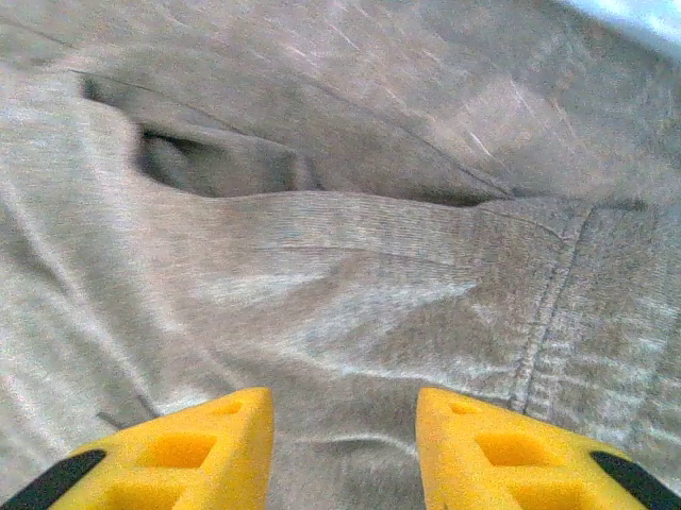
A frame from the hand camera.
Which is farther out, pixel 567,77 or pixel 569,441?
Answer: pixel 567,77
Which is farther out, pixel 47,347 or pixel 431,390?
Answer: pixel 47,347
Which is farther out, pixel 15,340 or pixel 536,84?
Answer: pixel 15,340
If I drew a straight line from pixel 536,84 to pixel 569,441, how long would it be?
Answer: ~110 millimeters
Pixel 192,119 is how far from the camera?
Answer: ~181 millimeters
